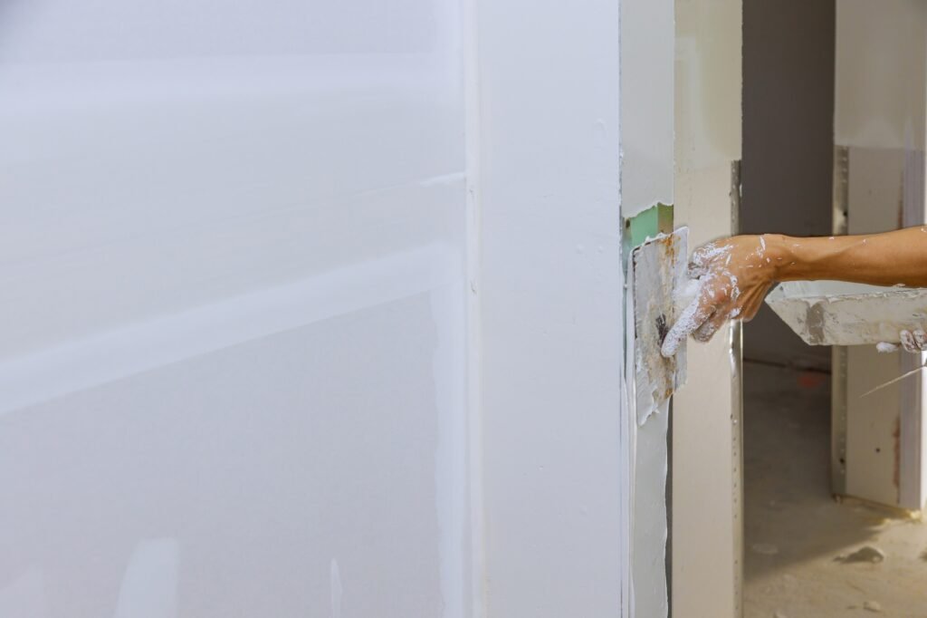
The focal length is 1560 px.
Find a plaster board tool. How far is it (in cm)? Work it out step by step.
Location: (658, 316)
Edges: (642, 424), (662, 235)
Size in the image = √((662 - 642)² + (424 - 235)²) = 190 px
Actual size ≈ 26.0 cm
Depth = focal length · actual size / size in the image = 1560 · 26.0 / 190 = 213.5 cm
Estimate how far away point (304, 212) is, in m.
1.896
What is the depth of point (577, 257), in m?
2.060
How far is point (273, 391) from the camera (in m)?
1.899
